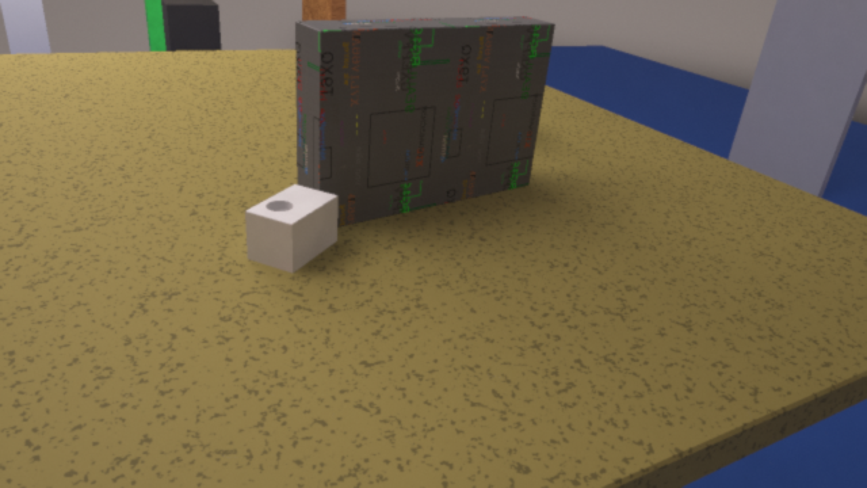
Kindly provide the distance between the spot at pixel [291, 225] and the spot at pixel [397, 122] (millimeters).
138 millimeters

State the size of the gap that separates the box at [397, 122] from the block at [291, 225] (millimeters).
5 millimeters

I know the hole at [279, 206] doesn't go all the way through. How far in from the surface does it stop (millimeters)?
7 millimeters

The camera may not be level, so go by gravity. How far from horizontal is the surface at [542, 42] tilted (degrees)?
90 degrees

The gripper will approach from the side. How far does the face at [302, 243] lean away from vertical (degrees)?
0 degrees

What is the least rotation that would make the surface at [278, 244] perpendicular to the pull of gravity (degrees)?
90 degrees

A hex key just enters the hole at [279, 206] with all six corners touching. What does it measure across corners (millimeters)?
20 millimeters

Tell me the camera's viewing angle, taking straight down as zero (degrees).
63 degrees

